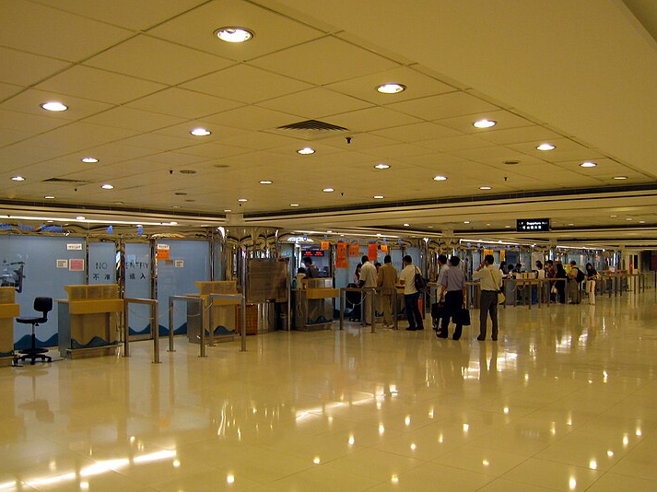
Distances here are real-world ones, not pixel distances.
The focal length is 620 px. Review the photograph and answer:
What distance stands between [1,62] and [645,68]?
11.2 feet

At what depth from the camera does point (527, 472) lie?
4297mm

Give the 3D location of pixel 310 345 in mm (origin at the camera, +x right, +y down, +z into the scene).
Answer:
(-332, 1794, 11019)

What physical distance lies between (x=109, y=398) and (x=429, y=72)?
508cm

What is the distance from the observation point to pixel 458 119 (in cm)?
501

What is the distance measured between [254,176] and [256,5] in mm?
5458

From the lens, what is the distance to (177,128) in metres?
5.31

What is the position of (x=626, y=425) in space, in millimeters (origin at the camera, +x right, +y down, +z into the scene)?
(2644, 1593, 5500)

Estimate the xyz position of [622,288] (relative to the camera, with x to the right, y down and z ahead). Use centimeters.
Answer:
(1503, 219, 3170)

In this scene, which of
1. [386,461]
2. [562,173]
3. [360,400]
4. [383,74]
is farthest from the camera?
[562,173]

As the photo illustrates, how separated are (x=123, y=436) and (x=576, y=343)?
8374 mm

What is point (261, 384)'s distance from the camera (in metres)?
7.45

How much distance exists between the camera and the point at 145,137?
569 cm

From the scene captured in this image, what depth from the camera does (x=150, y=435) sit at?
208 inches

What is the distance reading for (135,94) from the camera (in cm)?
423

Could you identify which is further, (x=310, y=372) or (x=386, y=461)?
(x=310, y=372)

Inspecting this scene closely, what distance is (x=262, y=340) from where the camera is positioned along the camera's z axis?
471 inches

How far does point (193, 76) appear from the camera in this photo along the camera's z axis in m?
3.85

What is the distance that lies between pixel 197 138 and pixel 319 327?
8.51 meters

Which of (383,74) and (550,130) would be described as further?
(550,130)

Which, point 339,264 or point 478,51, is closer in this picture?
point 478,51

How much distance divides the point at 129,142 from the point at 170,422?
8.81 ft

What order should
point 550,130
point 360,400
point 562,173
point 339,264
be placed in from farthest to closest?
1. point 339,264
2. point 562,173
3. point 360,400
4. point 550,130
